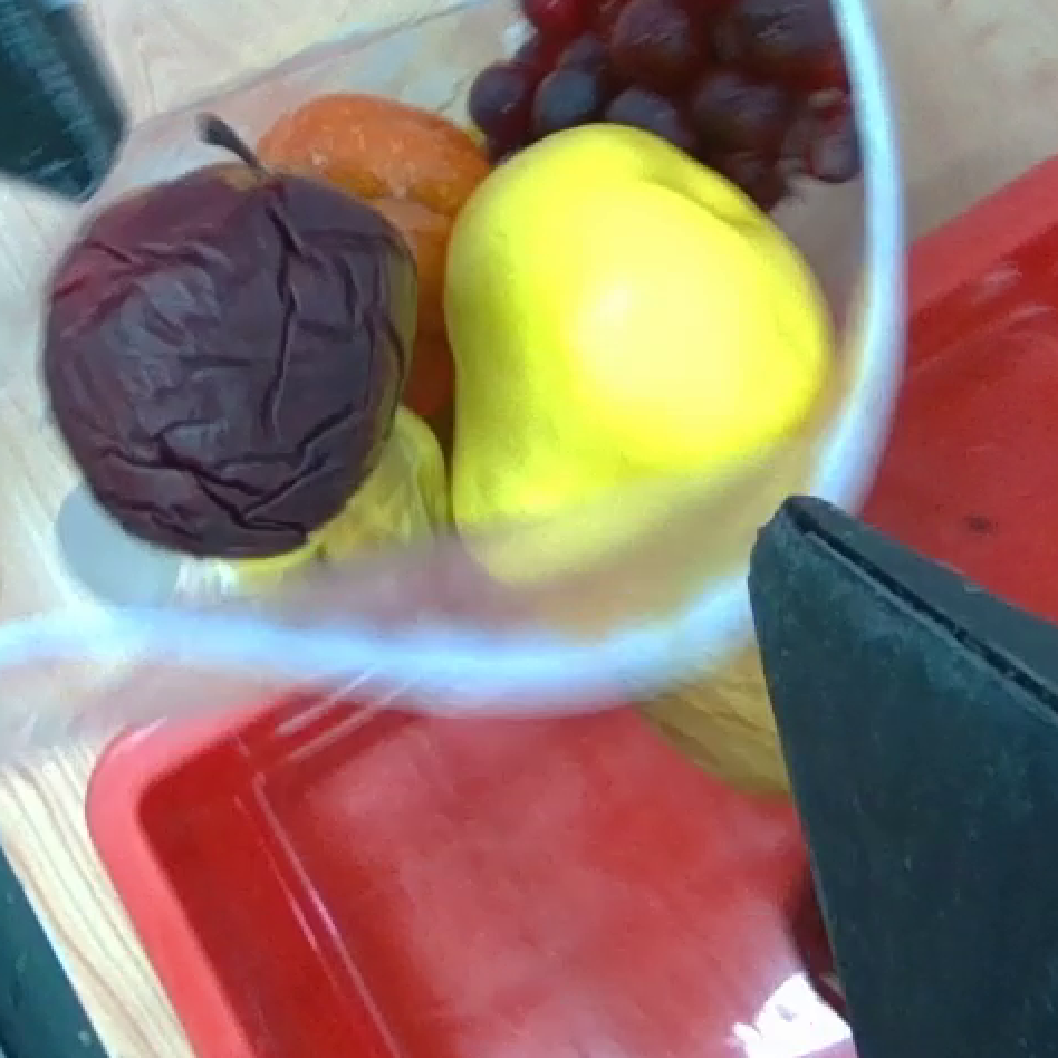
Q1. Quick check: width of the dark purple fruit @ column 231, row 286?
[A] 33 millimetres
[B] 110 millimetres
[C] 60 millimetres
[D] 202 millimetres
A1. C

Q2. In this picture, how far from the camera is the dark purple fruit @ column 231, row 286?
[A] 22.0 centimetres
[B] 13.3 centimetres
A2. A

